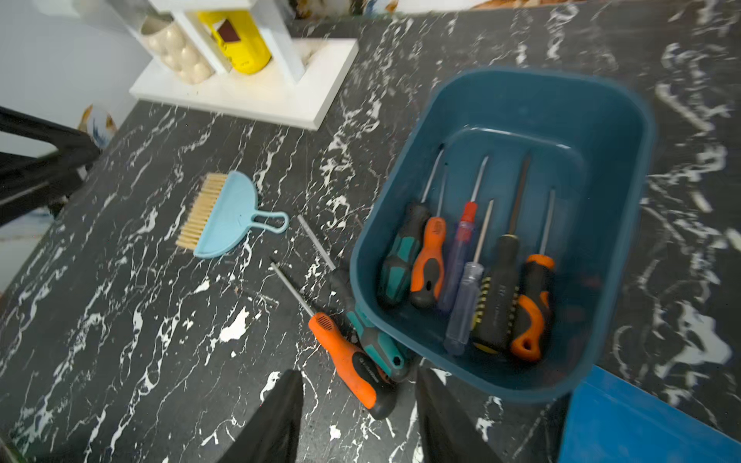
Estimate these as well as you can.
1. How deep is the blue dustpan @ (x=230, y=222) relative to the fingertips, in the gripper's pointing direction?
Roughly 255 millimetres.
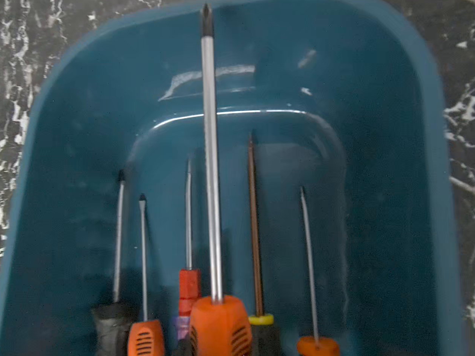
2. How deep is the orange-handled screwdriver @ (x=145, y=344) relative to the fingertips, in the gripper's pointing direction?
Roughly 25 millimetres.
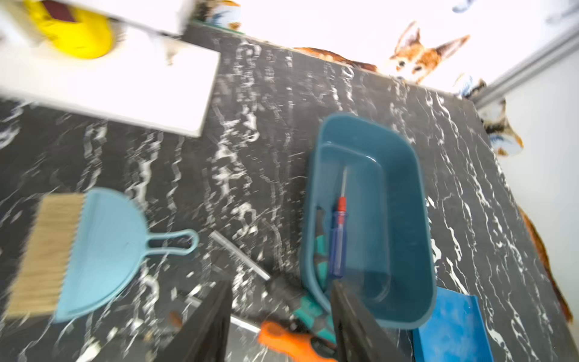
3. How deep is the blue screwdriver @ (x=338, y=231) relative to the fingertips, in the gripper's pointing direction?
Roughly 164 millimetres.
